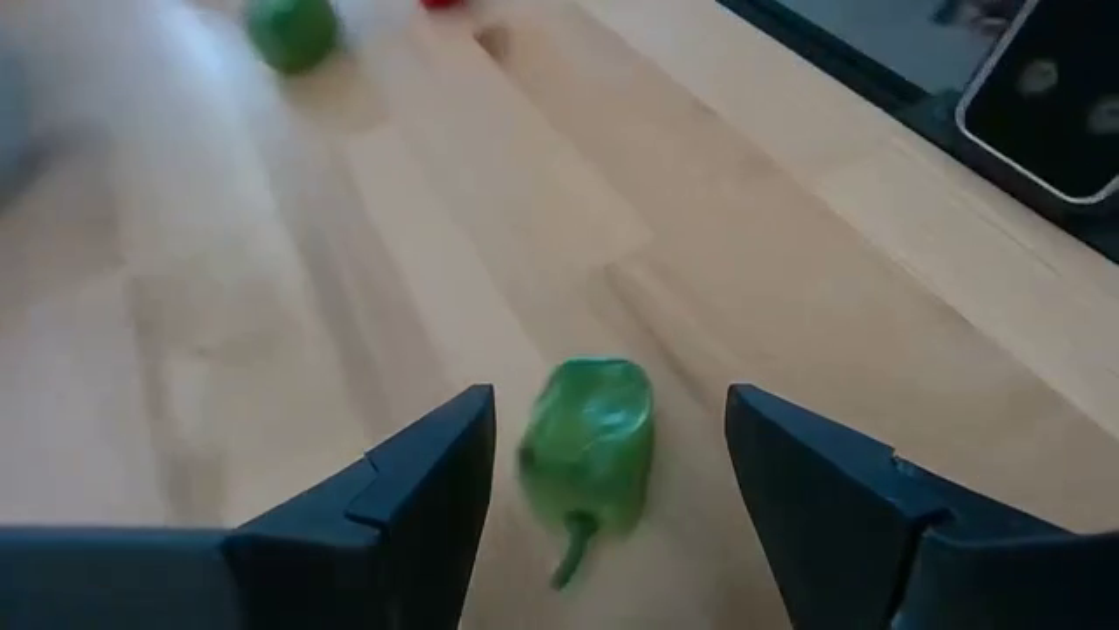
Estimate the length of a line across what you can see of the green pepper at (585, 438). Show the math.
True size ~ 3.8 cm
Edges: (585, 357), (585, 552)
Size in pixels = 552 - 357 = 195 px
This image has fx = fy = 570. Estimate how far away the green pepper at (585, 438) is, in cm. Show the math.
Distance = focal length * true size / size in pixels = 570 * 3.8 / 195 = 11.1 cm
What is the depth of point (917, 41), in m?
0.20
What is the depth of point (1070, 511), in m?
0.11
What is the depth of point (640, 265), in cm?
15.7
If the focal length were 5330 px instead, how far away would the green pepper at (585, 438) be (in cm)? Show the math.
Distance = focal length * true size / size in pixels = 5330 * 3.8 / 195 = 103.9 cm
